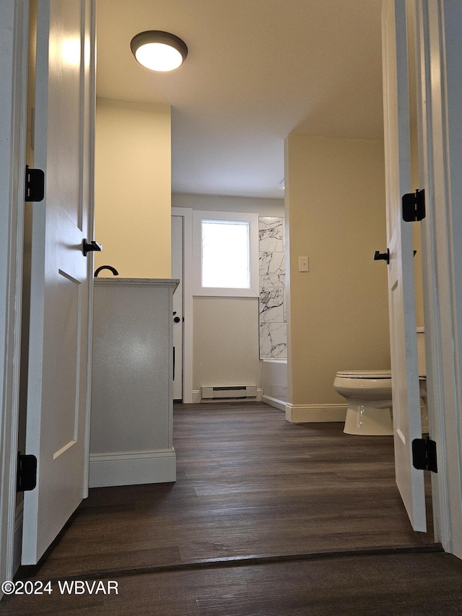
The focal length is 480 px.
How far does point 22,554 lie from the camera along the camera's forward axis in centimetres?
119

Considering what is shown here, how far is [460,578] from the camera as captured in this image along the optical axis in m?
1.17

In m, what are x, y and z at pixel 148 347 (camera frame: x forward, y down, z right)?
(2.12, 0.17, -0.36)

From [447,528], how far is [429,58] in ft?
4.36

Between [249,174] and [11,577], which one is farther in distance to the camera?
[249,174]

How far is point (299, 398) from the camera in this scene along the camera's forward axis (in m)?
3.91

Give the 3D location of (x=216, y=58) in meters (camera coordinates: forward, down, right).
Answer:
(3.09, -1.60, -0.09)

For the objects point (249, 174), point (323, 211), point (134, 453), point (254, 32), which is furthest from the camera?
point (249, 174)

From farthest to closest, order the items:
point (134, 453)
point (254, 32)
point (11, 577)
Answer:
point (254, 32)
point (134, 453)
point (11, 577)

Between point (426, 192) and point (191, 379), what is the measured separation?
14.0ft

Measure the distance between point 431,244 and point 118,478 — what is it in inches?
60.2

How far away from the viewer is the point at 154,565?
4.04 feet

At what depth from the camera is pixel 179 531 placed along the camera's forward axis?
1.48 m

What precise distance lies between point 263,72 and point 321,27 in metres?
0.57

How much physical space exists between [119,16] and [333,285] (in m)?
2.48

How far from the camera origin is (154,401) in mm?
2098

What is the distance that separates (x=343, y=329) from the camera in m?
4.04

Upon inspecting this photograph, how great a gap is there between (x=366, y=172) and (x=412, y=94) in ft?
2.79

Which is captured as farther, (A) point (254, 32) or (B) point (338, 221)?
(B) point (338, 221)

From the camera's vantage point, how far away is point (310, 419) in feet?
12.8

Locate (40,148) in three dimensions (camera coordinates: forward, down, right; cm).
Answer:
(125, -41, -49)

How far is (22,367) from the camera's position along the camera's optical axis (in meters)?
1.36

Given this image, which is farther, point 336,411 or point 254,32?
point 336,411
